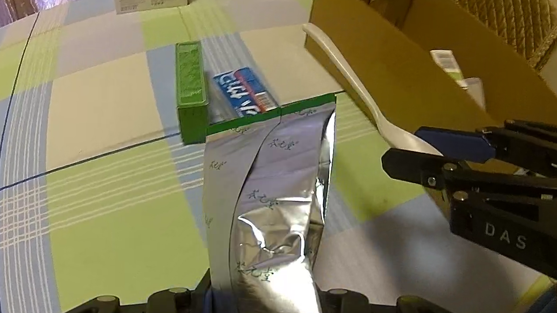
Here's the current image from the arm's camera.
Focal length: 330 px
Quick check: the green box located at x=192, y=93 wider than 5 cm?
no
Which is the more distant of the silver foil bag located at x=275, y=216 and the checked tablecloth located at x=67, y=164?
the checked tablecloth
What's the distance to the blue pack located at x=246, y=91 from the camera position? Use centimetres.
35.9 cm
